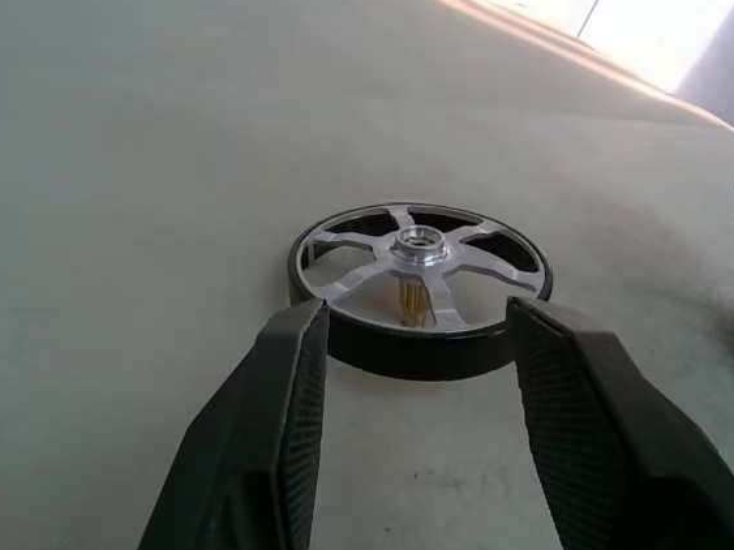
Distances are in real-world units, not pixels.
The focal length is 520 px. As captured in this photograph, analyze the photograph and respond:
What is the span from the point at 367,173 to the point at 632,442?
218mm

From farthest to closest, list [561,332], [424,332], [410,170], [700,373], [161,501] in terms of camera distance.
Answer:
[410,170], [700,373], [424,332], [561,332], [161,501]

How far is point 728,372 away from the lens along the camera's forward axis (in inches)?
8.63

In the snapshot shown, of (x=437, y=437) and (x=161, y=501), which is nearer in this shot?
(x=161, y=501)

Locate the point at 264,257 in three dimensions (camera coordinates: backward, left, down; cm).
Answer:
(-18.9, 3.7, -0.6)

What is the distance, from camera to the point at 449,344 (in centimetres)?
13.1

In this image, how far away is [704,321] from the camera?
0.245m

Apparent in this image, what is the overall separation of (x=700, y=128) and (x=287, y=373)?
2.287 ft

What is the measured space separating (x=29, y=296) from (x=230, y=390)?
0.115 m

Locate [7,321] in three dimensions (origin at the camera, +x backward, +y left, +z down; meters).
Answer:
(-0.142, 0.100, 0.013)

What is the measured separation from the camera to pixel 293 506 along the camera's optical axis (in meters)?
0.066

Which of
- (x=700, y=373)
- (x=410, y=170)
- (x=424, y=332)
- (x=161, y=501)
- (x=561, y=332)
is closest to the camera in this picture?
(x=161, y=501)

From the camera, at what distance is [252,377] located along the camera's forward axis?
71 mm

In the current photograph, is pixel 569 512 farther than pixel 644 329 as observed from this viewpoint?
No

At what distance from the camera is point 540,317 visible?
0.296 ft

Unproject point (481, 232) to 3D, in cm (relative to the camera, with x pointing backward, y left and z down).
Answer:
(-17.8, -4.0, -1.5)

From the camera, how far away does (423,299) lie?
16.1 centimetres

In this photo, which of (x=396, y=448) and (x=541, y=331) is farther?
(x=396, y=448)

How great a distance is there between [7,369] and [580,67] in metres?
0.755

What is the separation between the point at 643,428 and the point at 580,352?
0.014 metres

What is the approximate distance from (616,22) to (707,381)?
3.143ft

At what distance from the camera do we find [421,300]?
16.2 cm

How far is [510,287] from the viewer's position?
20.7 cm
